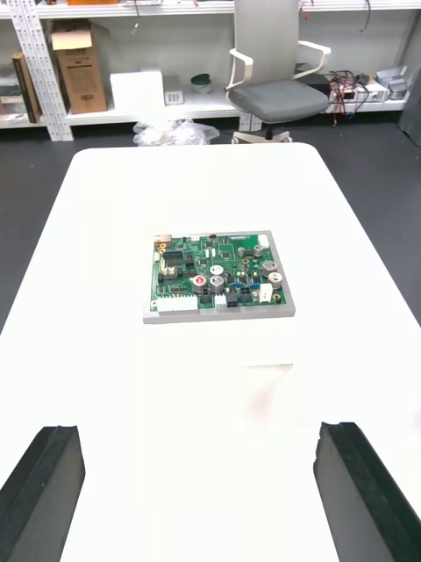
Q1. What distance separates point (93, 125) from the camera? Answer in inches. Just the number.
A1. 108.8

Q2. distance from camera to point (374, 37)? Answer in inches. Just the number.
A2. 107.6

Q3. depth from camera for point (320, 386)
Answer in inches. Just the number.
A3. 20.8

